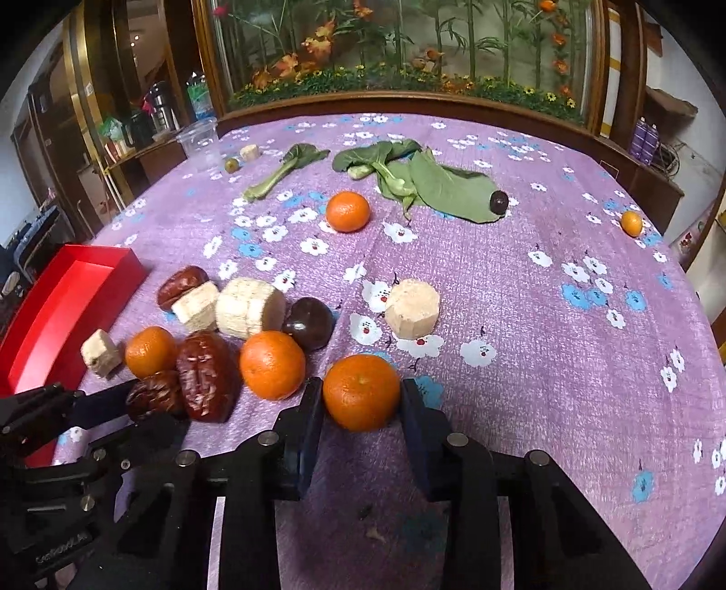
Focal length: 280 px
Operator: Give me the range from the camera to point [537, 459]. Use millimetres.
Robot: Its depth is about 62 mm.
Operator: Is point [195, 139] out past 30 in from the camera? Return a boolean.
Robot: False
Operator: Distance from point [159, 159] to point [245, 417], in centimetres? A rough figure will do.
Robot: It comes to 169 cm.
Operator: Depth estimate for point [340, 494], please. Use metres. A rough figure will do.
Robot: Approximately 0.10 m.
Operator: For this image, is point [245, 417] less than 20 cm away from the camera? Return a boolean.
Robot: True
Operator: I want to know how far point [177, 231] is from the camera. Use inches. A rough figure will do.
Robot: Around 10 in.
